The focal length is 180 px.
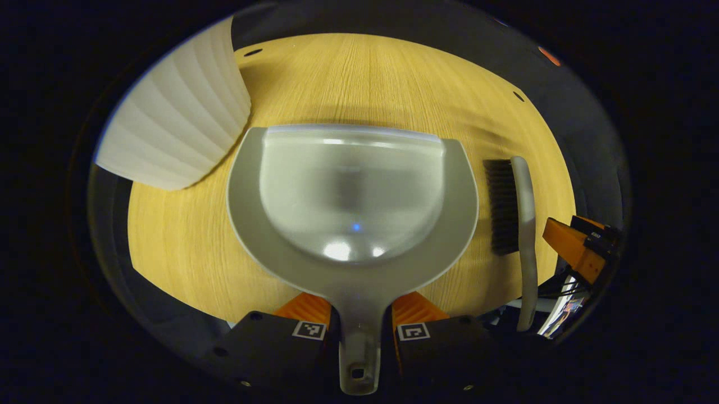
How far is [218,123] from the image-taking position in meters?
0.10

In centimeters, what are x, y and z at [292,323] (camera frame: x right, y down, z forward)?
(-3.3, 6.6, 6.5)

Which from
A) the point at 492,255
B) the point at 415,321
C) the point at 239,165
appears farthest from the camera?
the point at 492,255

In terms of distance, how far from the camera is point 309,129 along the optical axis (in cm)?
14.0

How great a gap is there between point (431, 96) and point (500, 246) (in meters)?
0.24

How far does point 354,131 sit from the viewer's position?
0.471ft

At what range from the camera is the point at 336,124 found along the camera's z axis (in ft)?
0.47

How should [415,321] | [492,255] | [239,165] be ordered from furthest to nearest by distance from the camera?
[492,255], [239,165], [415,321]

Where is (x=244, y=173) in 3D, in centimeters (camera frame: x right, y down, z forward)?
(-9.2, -2.8, 12.1)

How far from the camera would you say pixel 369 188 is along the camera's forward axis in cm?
14.8

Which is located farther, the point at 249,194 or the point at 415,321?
the point at 249,194

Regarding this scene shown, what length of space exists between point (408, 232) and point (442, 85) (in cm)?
28.3

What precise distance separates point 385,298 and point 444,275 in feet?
0.28

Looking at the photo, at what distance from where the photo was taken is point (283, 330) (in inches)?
2.28

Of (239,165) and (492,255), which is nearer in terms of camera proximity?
(239,165)

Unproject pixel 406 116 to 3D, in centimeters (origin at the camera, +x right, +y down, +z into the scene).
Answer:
(5.7, -11.9, 18.4)

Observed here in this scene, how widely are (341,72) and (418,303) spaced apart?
30.7 cm

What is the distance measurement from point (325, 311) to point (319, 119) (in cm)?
19.2

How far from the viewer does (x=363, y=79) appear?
19.1cm

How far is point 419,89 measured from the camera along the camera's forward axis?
0.660 feet

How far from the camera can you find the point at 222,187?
0.454ft
